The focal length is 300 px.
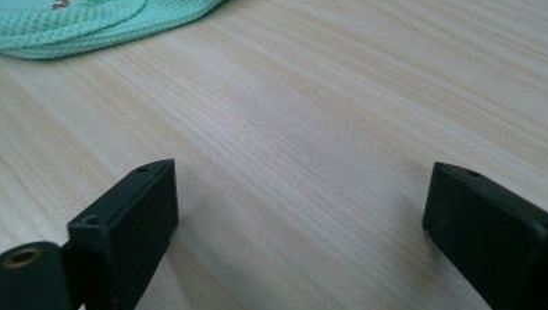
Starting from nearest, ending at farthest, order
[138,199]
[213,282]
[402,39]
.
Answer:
1. [138,199]
2. [213,282]
3. [402,39]

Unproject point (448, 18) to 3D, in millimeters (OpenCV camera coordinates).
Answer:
(88, -69, 151)

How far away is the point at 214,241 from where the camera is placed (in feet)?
0.324

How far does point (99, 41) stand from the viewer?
0.137 meters

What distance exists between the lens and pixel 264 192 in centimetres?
10.7

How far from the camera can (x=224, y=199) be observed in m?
0.105

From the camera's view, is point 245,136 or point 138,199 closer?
point 138,199

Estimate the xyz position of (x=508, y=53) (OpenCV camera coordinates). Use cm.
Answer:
(10.9, -4.7, 14.0)

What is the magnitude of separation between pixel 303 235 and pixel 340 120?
49 mm

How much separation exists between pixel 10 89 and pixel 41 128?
29mm

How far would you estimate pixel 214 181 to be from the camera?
0.356ft

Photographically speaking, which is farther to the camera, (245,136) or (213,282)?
(245,136)

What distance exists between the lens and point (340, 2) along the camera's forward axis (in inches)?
6.18

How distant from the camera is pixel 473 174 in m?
0.076

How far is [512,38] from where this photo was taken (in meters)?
0.145

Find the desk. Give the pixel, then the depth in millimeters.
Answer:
[324, 89], 129 millimeters

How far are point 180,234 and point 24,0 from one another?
0.506 ft

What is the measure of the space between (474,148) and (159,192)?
11.4 centimetres
